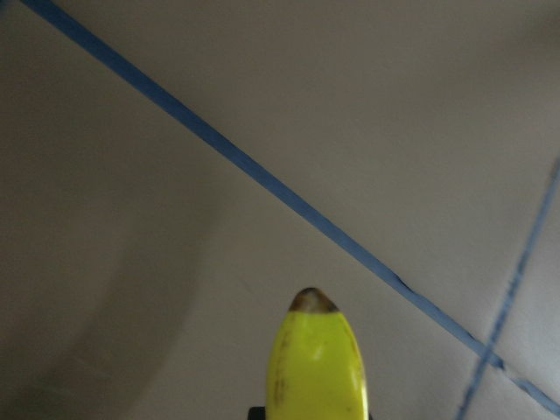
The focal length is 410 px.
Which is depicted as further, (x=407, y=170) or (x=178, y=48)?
(x=407, y=170)

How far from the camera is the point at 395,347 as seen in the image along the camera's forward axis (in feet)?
1.06

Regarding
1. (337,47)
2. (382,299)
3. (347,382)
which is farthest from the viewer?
(382,299)

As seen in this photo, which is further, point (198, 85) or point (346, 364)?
point (198, 85)

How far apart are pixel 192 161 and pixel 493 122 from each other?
286mm

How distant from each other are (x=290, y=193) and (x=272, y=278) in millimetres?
59

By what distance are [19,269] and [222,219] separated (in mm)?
112

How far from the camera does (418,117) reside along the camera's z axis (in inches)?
13.07

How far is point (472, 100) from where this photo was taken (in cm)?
36.2

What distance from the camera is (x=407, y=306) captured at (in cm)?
33.0

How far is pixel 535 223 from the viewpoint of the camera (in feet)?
1.34

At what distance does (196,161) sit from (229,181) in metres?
0.02

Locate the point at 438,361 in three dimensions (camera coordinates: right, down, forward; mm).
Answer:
(135, 128, 347)

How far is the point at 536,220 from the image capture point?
1.341ft

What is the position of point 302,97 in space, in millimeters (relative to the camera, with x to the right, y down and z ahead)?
(15, -79, 282)

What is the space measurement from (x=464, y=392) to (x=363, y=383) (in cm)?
28.9

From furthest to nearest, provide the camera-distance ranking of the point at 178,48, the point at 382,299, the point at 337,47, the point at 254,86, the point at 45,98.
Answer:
1. the point at 382,299
2. the point at 337,47
3. the point at 254,86
4. the point at 178,48
5. the point at 45,98

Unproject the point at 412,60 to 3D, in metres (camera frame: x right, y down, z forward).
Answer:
(0.107, -0.122, 0.328)

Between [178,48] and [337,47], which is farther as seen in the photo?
[337,47]

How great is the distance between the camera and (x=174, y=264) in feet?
0.80

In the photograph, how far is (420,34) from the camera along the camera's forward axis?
13.06 inches

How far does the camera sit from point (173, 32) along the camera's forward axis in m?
0.24

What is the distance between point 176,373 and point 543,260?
376 mm
